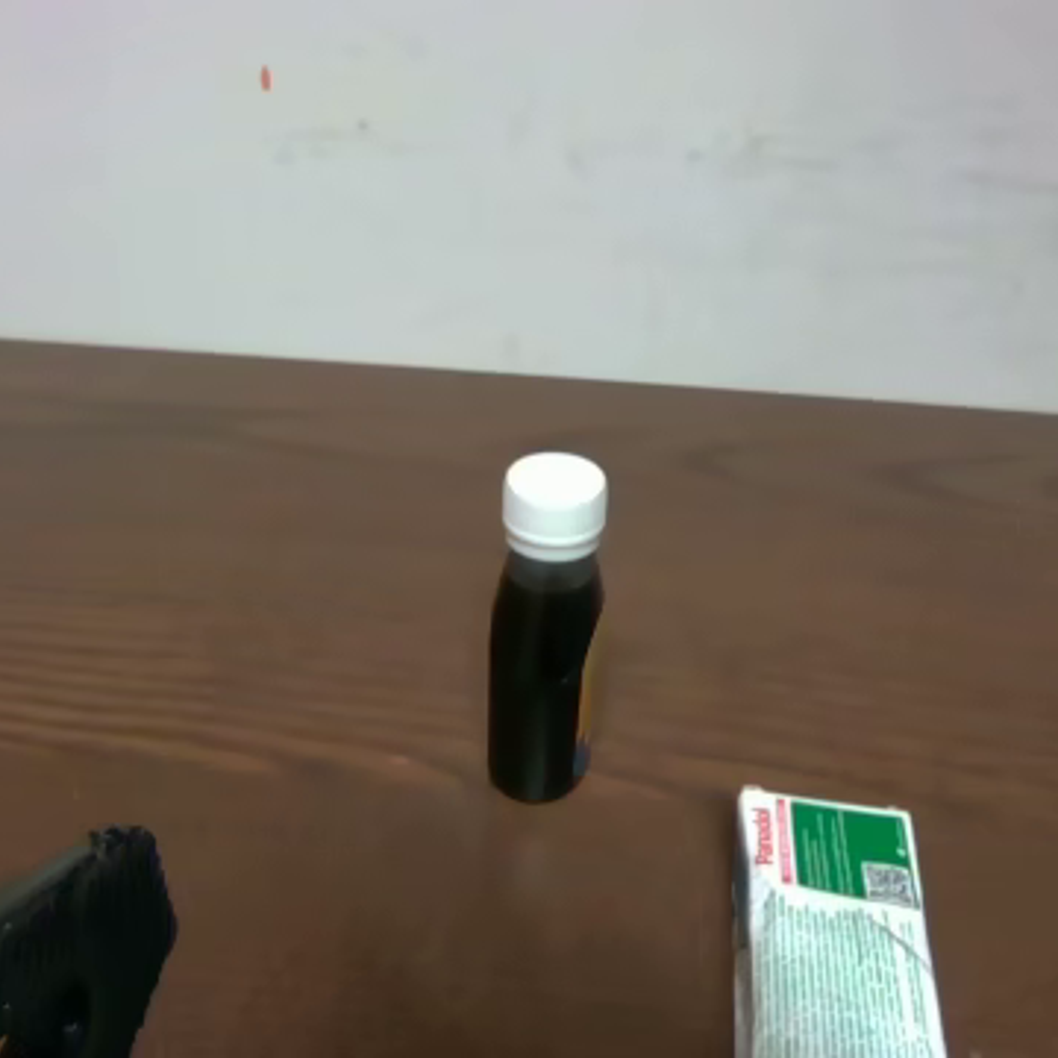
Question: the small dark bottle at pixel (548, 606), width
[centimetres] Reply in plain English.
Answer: Side to side, the width of the small dark bottle at pixel (548, 606) is about 3 cm.

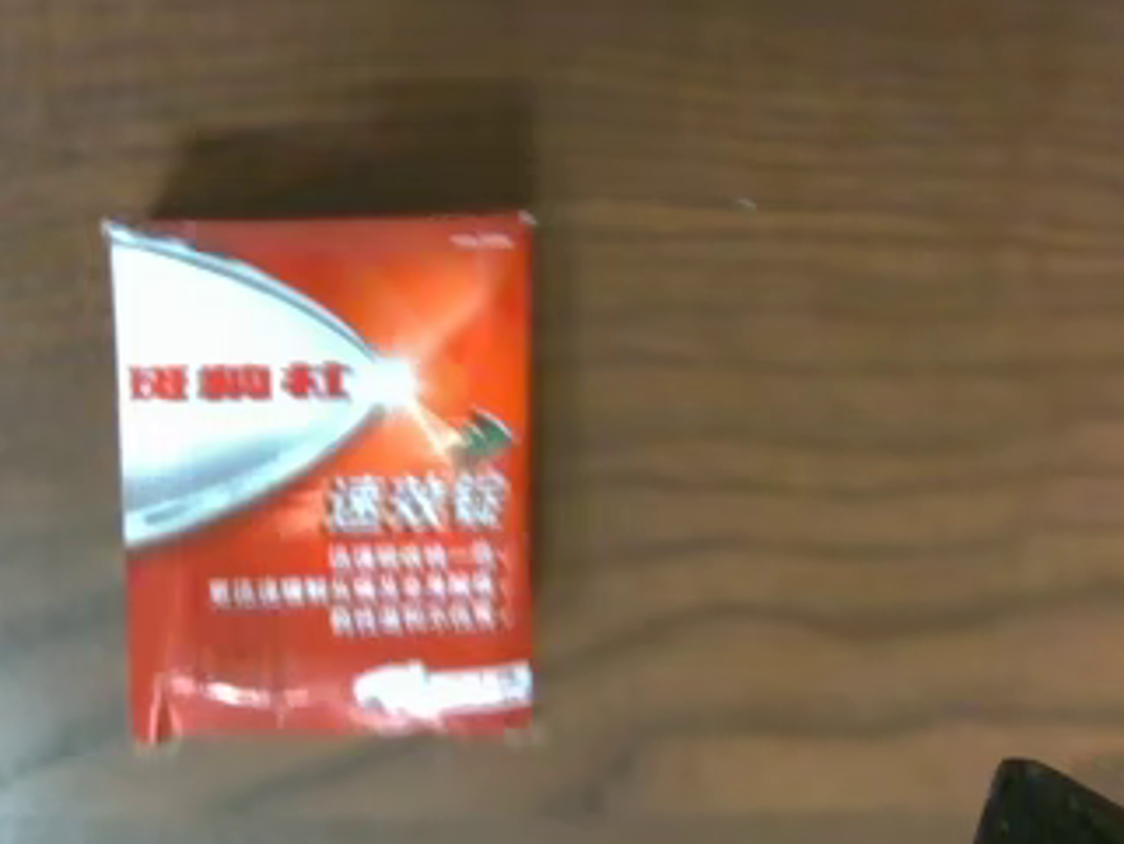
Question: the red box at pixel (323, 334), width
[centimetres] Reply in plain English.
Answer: Side to side, the width of the red box at pixel (323, 334) is about 7 cm.

